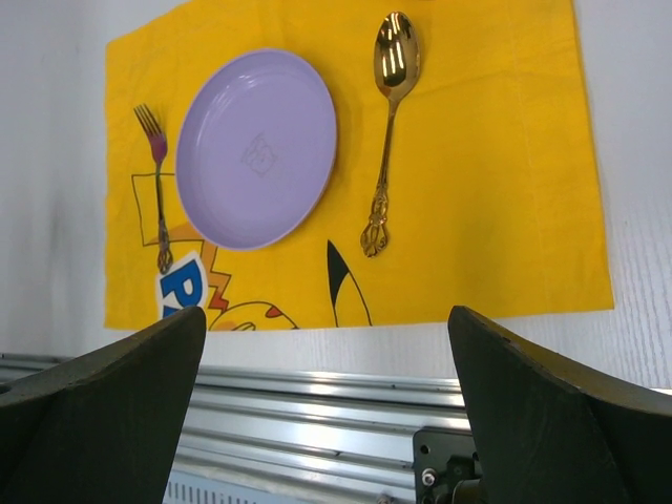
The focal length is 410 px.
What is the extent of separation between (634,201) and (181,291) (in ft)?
1.415

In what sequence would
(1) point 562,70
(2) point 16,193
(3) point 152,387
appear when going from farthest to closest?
1. (2) point 16,193
2. (1) point 562,70
3. (3) point 152,387

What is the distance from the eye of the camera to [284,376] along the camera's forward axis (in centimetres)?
39.9

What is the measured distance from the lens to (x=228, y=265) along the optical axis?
43.6 cm

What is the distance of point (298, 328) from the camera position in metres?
0.390

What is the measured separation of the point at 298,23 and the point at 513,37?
0.686 feet

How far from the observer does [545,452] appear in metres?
0.083

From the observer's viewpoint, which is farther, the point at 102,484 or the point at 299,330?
the point at 299,330

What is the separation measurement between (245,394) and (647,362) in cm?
34.2

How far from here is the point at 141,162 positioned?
1.679 feet

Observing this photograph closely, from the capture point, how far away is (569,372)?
87 millimetres

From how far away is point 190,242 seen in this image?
46.5 centimetres

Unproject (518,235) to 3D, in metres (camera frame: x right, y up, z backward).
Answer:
(0.136, 0.015, -0.305)

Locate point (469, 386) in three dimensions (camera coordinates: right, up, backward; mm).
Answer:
(42, -41, -128)

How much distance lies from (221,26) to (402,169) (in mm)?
285

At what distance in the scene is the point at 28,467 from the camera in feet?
0.207

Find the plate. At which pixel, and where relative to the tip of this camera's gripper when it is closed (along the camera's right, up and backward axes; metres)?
(257,147), offset (-0.077, 0.131, -0.273)

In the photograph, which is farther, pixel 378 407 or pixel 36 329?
pixel 36 329
